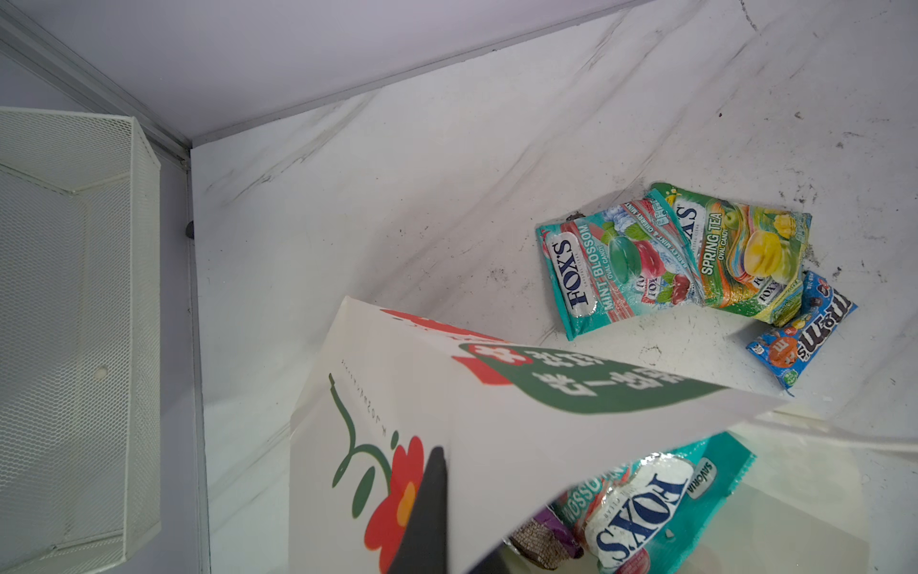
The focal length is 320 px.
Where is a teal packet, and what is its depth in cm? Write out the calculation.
Position in the image: (623, 268)
Edges: (605, 209), (635, 315)
Span in pixels = √((635 − 605)² + (315 − 209)²) = 110 px
Physical span ≈ 11.6 cm
Distance from the camera = focal length × physical span ÷ span in pixels = 320 × 11.6 ÷ 110 = 33.7 cm
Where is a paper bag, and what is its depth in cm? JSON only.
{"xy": [533, 417], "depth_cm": 7.3}
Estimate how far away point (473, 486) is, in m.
0.07
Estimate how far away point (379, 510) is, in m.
0.12
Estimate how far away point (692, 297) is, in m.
0.34
